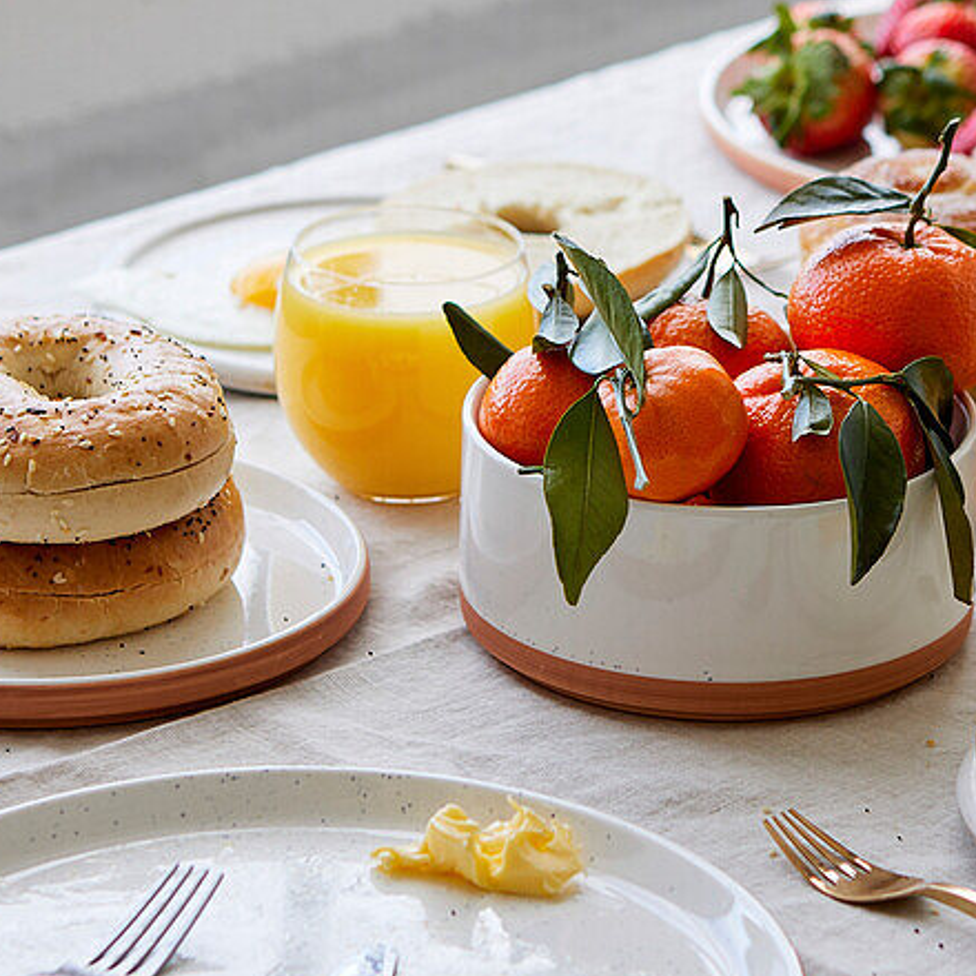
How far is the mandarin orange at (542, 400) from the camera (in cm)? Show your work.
Endpoints: (561, 349), (494, 449)
Physical size: about 5.3 cm
Size in pixels = sqrt((561 - 494)^2 + (449 - 349)^2) = 120 px
Focal length: about 2420 px
Distance from the camera = focal length * physical size / size in pixels = 2420 * 5.3 / 120 = 106.9 cm
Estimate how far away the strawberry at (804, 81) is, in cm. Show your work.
Endpoints: (748, 52), (874, 109)
Physical size: about 9.8 cm
Size in pixels = sqrt((874 - 748)^2 + (109 - 52)^2) = 138 px
Distance from the camera = focal length * physical size / size in pixels = 2420 * 9.8 / 138 = 171.9 cm
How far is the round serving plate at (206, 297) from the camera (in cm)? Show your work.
Endpoints: (336, 195), (235, 392)
Physical size: about 13.7 cm
Size in pixels = sqrt((336 - 235)^2 + (392 - 195)^2) = 221 px
Distance from the camera = focal length * physical size / size in pixels = 2420 * 13.7 / 221 = 150.0 cm
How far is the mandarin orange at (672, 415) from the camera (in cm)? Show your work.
Endpoints: (655, 347), (698, 494)
Physical size: about 6.5 cm
Size in pixels = sqrt((698 - 655)^2 + (494 - 347)^2) = 153 px
Distance from the camera = focal length * physical size / size in pixels = 2420 * 6.5 / 153 = 102.8 cm
